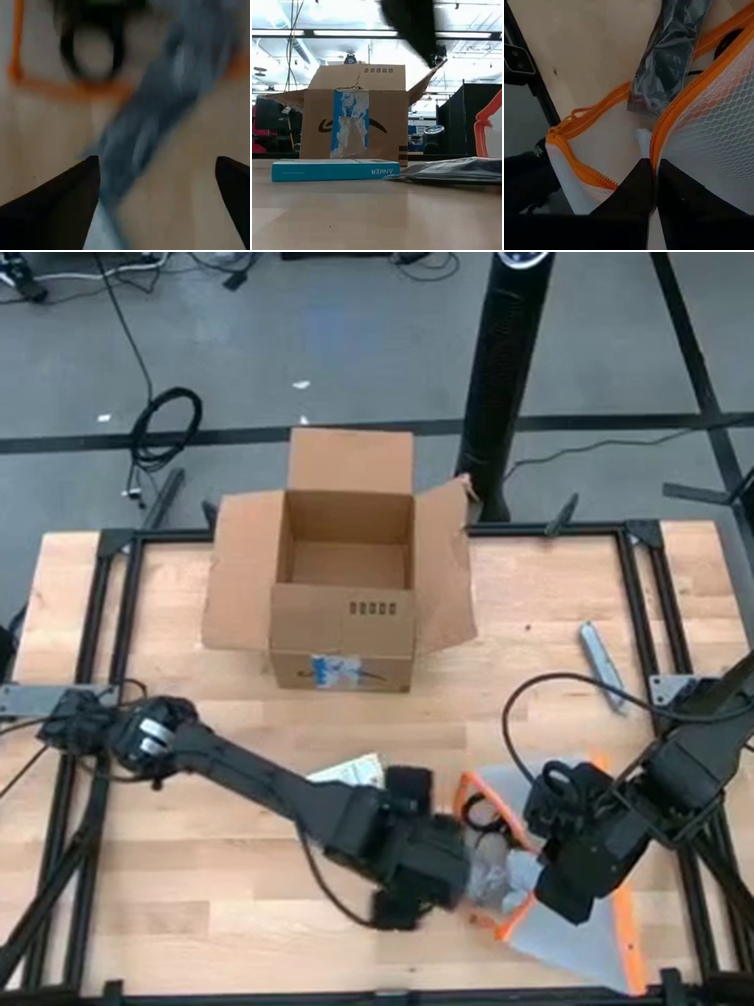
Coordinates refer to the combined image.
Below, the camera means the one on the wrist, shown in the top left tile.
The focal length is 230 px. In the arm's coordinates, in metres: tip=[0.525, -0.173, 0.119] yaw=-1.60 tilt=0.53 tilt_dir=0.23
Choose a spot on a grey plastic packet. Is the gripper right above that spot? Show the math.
Grey plastic packet: pixel (155, 110)
Going straight down, the gripper lands at: (165, 165)
Error right in the image ~ -0.008 m
Error up in the image ~ 0.052 m
Image right, in the arm's axes = (cos(yaw), sin(yaw)) = (cos(-1.60), sin(-1.60)) = (-0.029, -1.000)
Image up, in the arm's axes = (-sin(yaw), cos(yaw)) = (1.000, -0.029)
Move = error right * image right + error up * image up = -0.008 * (-0.029, -1.000) + 0.052 * (1.000, -0.029) = (0.052, 0.006) m
New position = tip + move = (0.525, -0.173) + (0.052, 0.006) = (0.577, -0.167) m
Distance to move = sqrt(0.052**2 + 0.006**2) = 0.052 m
Lined up (within 0.02 m)? 0.052 >= 0.02, so no
